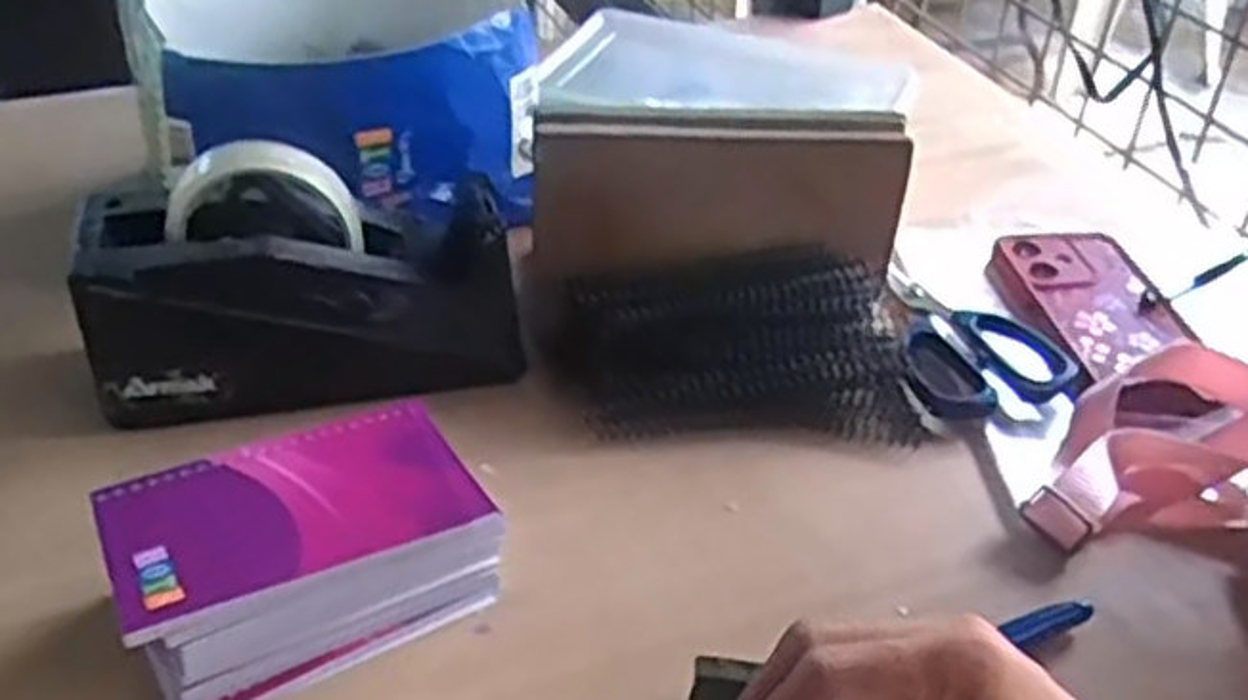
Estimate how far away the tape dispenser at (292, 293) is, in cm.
57.9
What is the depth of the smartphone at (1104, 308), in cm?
67.1
